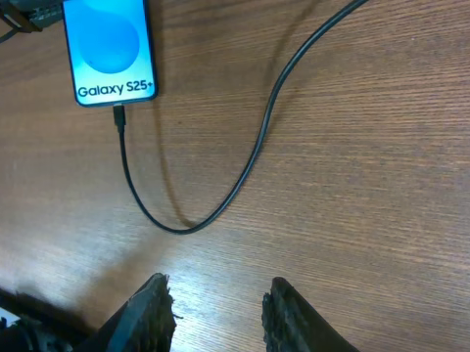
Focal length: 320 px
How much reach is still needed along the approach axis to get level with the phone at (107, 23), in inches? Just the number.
9.0
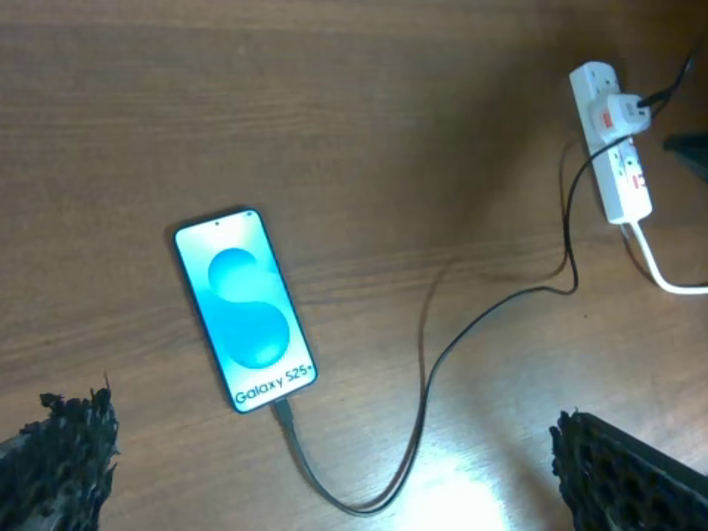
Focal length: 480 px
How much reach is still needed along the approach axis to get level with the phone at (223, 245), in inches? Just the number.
11.6
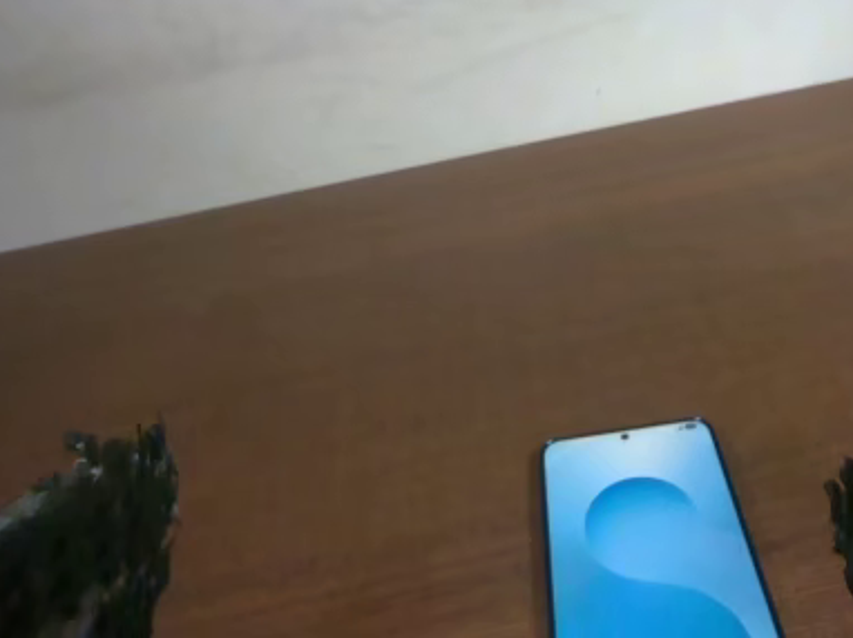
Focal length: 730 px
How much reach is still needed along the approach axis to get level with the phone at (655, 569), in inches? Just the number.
4.5
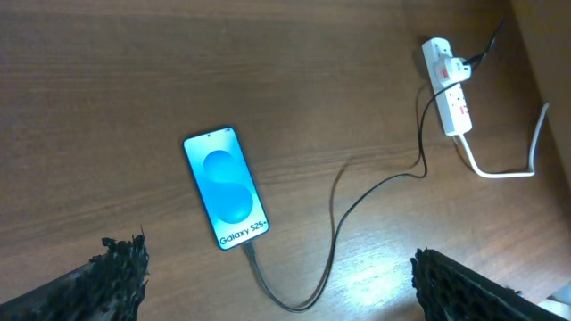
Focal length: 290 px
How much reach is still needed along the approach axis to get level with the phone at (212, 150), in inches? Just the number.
11.5
